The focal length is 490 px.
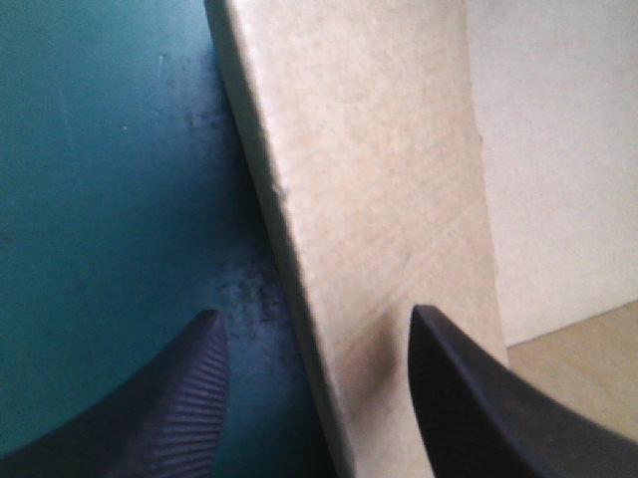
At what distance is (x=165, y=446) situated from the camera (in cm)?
7.4

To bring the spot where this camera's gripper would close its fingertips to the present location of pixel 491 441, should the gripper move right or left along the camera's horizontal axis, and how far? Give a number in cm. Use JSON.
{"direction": "right", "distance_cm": 2.3}

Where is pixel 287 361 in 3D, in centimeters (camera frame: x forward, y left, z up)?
(23.6, 1.3, -7.1)

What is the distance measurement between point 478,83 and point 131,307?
188 mm

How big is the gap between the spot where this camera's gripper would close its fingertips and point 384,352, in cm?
1.7

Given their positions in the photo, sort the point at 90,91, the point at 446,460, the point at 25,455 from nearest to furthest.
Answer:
1. the point at 25,455
2. the point at 446,460
3. the point at 90,91

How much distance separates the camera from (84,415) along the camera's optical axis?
74 millimetres

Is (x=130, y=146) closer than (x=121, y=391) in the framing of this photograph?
No

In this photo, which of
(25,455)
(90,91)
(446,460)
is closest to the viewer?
(25,455)

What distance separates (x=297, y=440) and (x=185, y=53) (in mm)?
188

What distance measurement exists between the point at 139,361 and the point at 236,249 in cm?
6.6

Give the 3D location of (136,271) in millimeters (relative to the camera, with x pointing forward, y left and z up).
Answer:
(216, 78, -25)

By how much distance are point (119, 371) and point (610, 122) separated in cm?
26.4

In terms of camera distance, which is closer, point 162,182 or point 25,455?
point 25,455

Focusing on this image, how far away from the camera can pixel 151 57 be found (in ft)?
0.674

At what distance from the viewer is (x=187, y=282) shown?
8.73 inches

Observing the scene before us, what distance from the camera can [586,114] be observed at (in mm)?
246

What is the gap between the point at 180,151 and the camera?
0.213 m

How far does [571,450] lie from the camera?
6.3 centimetres

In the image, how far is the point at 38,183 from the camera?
0.204 meters

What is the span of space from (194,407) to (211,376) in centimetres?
1.1

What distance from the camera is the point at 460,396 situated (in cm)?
8.5

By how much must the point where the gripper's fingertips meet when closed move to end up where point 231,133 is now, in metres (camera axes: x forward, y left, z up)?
(0.096, 0.038, 0.067)

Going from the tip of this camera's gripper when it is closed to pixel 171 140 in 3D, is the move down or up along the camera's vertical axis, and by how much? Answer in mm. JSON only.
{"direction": "up", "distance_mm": 63}

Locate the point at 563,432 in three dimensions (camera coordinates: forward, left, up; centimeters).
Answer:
(6.8, -3.4, -3.0)

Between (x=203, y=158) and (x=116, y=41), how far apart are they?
5.8 cm

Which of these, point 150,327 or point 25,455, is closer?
point 25,455
